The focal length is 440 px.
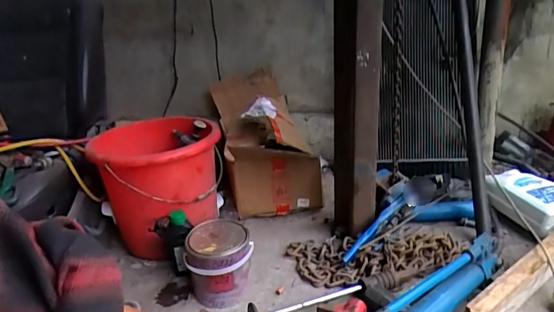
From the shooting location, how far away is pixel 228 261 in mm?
1029

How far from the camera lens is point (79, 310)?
0.230 metres

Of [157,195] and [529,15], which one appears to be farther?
[529,15]

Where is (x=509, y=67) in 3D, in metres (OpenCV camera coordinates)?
(0.789, -0.301, 1.454)

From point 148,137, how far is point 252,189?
36.9 centimetres

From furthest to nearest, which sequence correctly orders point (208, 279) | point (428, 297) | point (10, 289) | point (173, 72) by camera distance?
1. point (173, 72)
2. point (208, 279)
3. point (428, 297)
4. point (10, 289)

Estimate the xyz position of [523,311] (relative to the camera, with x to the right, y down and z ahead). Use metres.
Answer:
(0.567, 0.357, 0.969)

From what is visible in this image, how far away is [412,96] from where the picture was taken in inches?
59.21

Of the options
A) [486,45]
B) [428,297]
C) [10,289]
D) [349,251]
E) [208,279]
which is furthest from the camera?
[486,45]

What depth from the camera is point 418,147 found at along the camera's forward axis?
158.8 centimetres

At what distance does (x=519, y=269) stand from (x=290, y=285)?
1.851ft

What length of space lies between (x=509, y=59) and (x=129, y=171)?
123.7 centimetres

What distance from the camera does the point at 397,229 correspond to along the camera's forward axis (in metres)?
1.267

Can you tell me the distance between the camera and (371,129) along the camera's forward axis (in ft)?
3.544

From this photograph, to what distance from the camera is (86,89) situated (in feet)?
4.663

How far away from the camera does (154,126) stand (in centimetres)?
142.4

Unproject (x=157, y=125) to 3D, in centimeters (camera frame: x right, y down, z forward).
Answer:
(-38.5, -9.8, 143.1)

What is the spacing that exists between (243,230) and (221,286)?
0.496 feet

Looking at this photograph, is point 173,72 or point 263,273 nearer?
point 263,273

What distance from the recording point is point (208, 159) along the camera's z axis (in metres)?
1.259

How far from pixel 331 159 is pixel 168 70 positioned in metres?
0.742

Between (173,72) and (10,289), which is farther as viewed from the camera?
(173,72)

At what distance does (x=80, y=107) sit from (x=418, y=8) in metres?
1.104
